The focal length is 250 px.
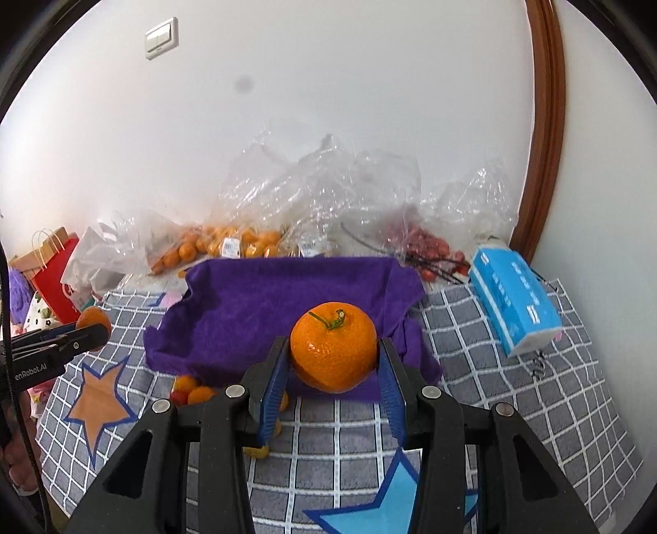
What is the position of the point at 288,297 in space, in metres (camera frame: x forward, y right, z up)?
(0.378, -0.067, -0.026)

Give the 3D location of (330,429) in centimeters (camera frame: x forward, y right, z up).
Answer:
(22.8, -0.3, -15.4)

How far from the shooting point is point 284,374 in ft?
0.322

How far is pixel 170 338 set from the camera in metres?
0.289

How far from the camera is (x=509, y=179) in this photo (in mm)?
429

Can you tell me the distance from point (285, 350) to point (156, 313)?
1.288 feet

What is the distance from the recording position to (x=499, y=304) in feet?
0.930

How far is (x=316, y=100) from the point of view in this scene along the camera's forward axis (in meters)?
0.372

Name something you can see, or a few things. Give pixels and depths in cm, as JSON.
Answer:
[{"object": "plastic bags", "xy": [329, 197], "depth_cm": 37.4}]

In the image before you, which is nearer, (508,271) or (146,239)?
(508,271)

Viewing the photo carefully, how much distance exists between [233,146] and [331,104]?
0.206 metres

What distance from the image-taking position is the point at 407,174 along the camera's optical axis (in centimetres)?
29.5

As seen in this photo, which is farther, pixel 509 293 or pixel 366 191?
pixel 366 191

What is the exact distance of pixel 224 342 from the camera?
31.6 centimetres

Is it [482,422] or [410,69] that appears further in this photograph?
[410,69]

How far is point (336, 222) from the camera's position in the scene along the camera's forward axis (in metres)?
0.378

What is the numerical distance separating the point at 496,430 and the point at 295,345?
8.6cm

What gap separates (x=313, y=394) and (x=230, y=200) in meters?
0.364
